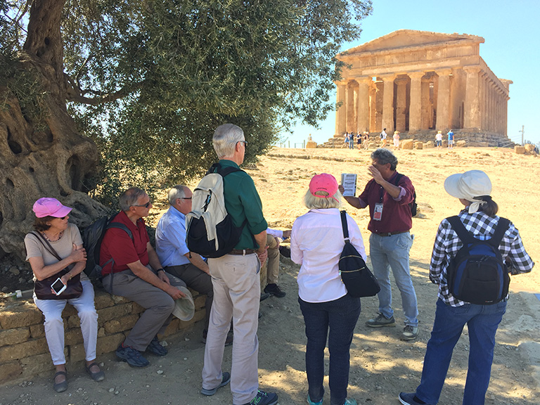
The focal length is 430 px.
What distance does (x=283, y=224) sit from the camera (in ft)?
37.1

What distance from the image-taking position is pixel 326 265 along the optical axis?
11.0 ft

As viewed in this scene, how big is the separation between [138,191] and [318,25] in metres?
4.35

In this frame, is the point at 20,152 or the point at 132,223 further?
the point at 20,152

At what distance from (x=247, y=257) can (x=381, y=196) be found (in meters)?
2.34

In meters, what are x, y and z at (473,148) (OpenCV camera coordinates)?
(14.72, -3.94, 30.75)

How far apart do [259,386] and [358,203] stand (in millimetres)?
2472

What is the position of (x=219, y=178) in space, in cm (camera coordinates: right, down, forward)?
(-40, -19, 338)

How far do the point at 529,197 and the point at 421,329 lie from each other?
1443 centimetres

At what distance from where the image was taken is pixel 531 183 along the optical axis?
19.6 metres

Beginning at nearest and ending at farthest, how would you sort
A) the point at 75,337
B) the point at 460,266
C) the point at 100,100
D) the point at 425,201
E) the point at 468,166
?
the point at 460,266
the point at 75,337
the point at 100,100
the point at 425,201
the point at 468,166

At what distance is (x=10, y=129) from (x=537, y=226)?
13556 millimetres

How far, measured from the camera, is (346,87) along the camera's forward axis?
1708 inches

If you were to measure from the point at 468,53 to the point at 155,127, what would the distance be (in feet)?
126

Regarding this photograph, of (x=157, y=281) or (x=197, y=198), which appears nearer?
(x=197, y=198)

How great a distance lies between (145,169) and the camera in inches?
274

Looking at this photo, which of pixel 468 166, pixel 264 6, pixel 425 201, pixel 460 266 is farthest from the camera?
pixel 468 166

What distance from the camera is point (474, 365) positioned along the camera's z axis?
340 cm

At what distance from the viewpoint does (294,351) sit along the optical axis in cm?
476

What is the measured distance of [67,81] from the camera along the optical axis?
6.24m

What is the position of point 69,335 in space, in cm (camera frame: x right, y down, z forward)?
(-194, 129, 413)

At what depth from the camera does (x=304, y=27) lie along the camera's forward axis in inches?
261
